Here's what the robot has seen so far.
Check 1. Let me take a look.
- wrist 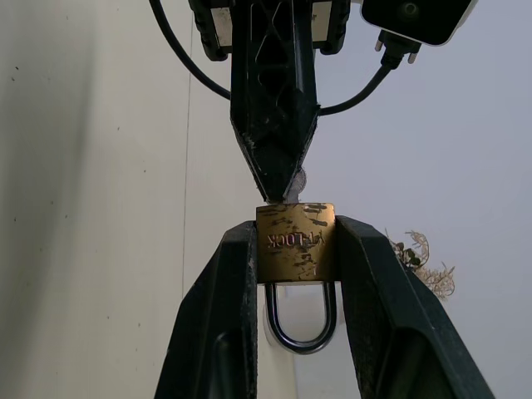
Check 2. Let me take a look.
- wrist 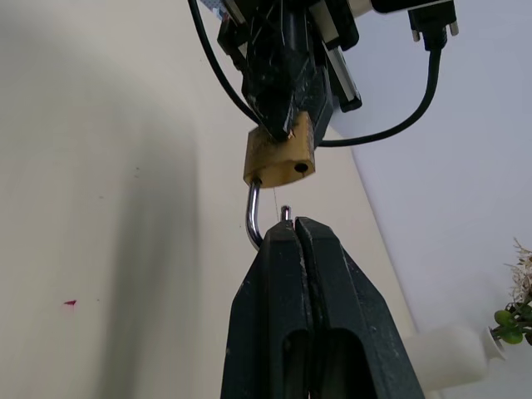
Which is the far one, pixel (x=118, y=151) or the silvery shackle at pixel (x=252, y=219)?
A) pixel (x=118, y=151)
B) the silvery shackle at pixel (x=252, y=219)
A) pixel (x=118, y=151)

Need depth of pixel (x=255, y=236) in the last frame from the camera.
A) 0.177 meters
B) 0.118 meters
B) 0.118 meters

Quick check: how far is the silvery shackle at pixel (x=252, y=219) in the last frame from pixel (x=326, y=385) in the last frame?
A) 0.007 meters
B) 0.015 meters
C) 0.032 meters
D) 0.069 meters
D) 0.069 meters

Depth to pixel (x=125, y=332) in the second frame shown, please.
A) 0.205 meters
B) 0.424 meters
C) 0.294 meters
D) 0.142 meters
A) 0.205 meters

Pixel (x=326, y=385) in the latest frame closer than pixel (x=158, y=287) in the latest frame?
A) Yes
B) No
A) Yes

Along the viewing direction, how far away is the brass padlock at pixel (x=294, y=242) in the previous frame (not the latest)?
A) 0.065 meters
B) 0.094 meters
B) 0.094 meters

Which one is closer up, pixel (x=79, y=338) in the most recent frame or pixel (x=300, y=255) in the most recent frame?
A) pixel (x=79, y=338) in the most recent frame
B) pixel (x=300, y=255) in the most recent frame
B) pixel (x=300, y=255) in the most recent frame

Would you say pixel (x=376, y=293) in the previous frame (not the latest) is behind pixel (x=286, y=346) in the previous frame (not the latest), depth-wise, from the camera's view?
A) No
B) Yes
A) No

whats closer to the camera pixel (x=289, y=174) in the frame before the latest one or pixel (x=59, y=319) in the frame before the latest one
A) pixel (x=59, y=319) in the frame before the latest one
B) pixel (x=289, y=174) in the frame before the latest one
B) pixel (x=289, y=174) in the frame before the latest one

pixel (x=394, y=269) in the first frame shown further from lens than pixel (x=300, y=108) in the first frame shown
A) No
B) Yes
A) No

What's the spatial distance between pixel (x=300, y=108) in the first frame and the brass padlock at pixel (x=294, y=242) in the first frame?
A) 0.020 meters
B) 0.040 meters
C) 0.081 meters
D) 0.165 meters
B) 0.040 meters

